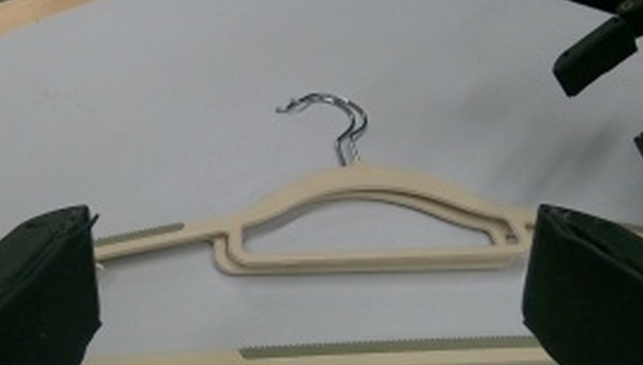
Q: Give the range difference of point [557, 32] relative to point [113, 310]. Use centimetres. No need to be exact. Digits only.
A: 26
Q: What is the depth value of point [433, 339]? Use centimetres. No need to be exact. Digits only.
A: 24
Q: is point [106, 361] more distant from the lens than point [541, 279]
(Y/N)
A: Y.
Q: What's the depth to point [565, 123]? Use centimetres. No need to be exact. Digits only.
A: 38
